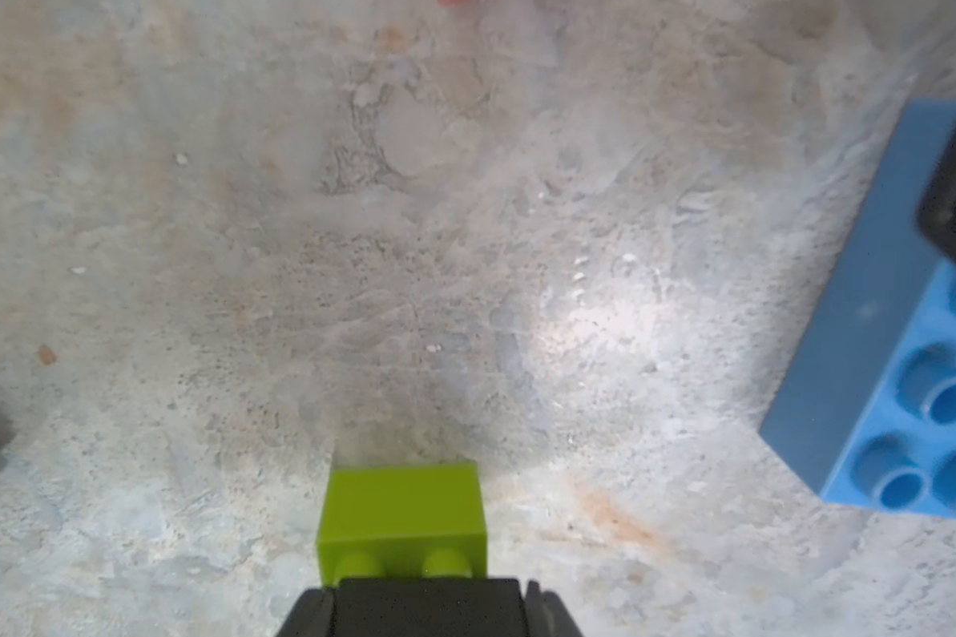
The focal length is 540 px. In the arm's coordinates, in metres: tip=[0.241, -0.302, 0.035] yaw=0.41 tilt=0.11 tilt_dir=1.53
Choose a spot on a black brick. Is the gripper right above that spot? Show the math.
Black brick: pixel (425, 636)
Spot straight below the gripper: (431, 522)
Error right in the image ≈ -0.002 m
Error up in the image ≈ 0.012 m (measured in the arm's xy plane; from this camera angle, the point appears below the landing spot)
Image right, in the arm's axes = (cos(yaw), sin(yaw)) = (cos(0.41), sin(0.41)) = (0.917, 0.399)
Image up, in the arm's axes = (-sin(yaw), cos(yaw)) = (-0.399, 0.917)
Move = error right × image right + error up × image up = -0.002 × (0.917, 0.399) + 0.012 × (-0.399, 0.917) = (-0.007, 0.010) m
New position = tip + move = (0.241, -0.302) + (-0.007, 0.010) = (0.234, -0.292) m
Distance to move = √((-0.007)² + 0.010²) = 0.012 m
Lined up (within 0.02 m)? 0.012 < 0.02, so yes
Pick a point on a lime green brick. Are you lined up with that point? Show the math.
Lime green brick: pixel (401, 523)
Spot straight below the gripper: (431, 522)
Error right in the image ≈ -0.006 m
Error up in the image ≈ 0.014 m
Image right, in the arm's axes = (cos(yaw), sin(yaw)) = (cos(0.41), sin(0.41)) = (0.917, 0.399)
Image up, in the arm's axes = (-sin(yaw), cos(yaw)) = (-0.399, 0.917)
Move = error right × image right + error up × image up = -0.006 × (0.917, 0.399) + 0.014 × (-0.399, 0.917) = (-0.011, 0.010) m
New position = tip + move = (0.241, -0.302) + (-0.011, 0.010) = (0.230, -0.292) m
Distance to move = √((-0.011)² + 0.010²) = 0.015 m
Lined up (within 0.02 m)? 0.015 < 0.02, so yes
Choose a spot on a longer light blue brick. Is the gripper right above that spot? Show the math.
Longer light blue brick: pixel (894, 369)
Spot straight below the gripper: (431, 522)
Error right in the image ≈ 0.071 m
Error up in the image ≈ 0.043 m
Image right, in the arm's axes = (cos(yaw), sin(yaw)) = (cos(0.41), sin(0.41)) = (0.917, 0.399)
Image up, in the arm's axes = (-sin(yaw), cos(yaw)) = (-0.399, 0.917)
Move = error right × image right + error up × image up = 0.071 × (0.917, 0.399) + 0.043 × (-0.399, 0.917) = (0.048, 0.068) m
New position = tip + move = (0.241, -0.302) + (0.048, 0.068) = (0.289, -0.234) m
Distance to move = √(0.048² + 0.068²) = 0.083 m
Lined up (within 0.02 m)? 0.083 ≥ 0.02, so no
